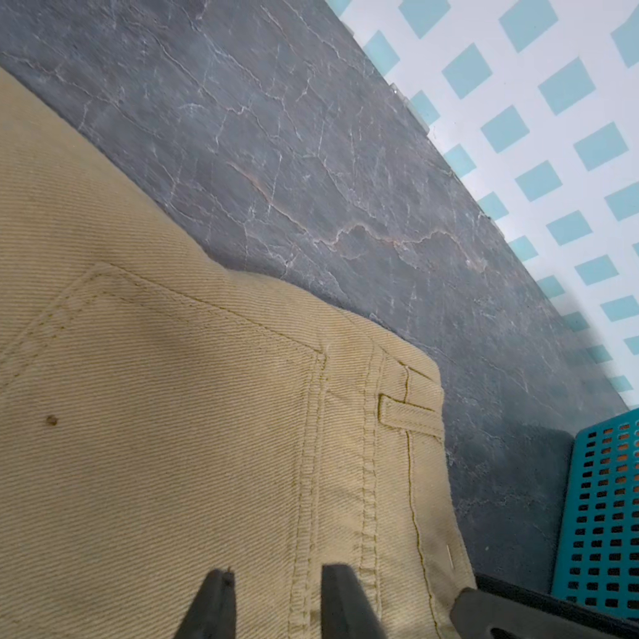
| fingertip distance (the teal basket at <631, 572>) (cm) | 31.8 |
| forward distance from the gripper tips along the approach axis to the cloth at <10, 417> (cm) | 4.9 |
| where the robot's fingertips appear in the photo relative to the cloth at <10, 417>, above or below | below |
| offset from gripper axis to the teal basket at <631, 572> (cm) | 24.4 right, 16.0 down |
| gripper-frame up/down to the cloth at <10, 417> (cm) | 1.2 up |
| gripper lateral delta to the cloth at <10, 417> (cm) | 8.4 left |
